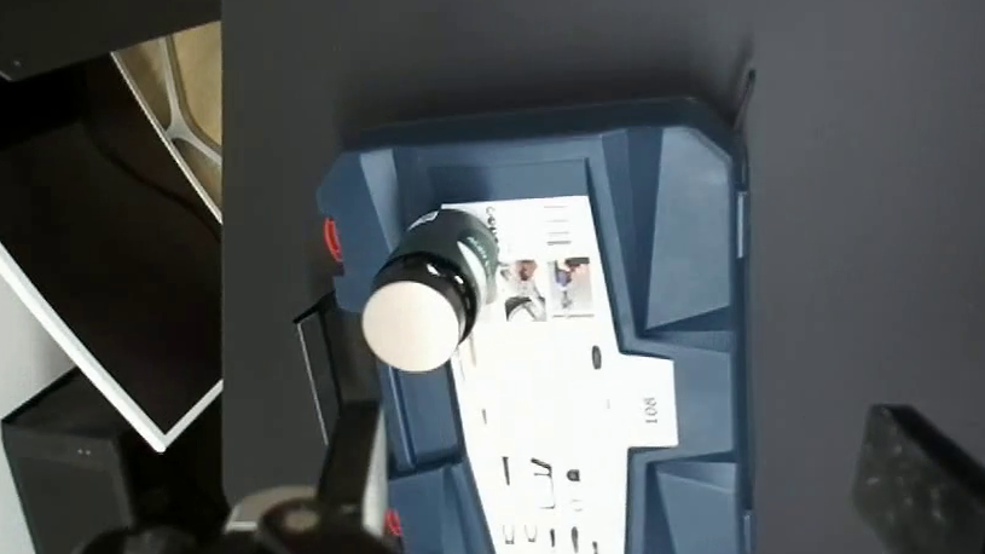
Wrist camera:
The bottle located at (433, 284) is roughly 0.06 m across.
